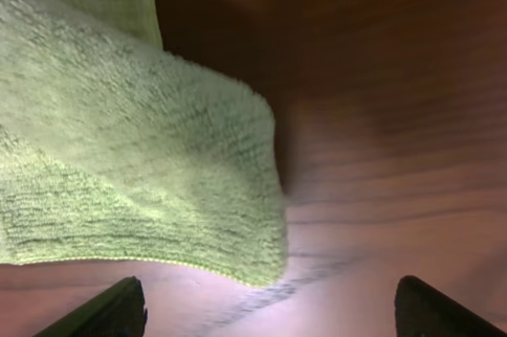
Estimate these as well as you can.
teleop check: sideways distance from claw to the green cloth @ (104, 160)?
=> 5.2 centimetres to the left or so.
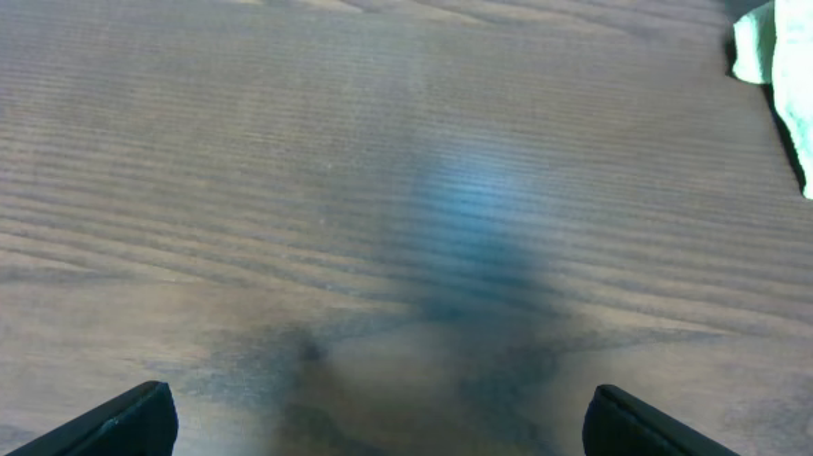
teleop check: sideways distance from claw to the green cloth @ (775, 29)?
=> 21.8 centimetres to the right or so.
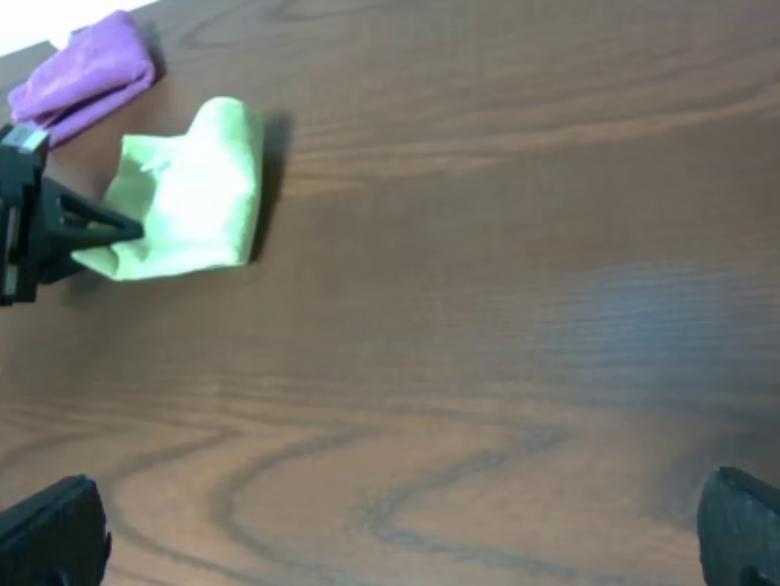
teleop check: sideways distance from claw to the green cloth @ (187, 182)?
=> 15.1 centimetres to the left or so.
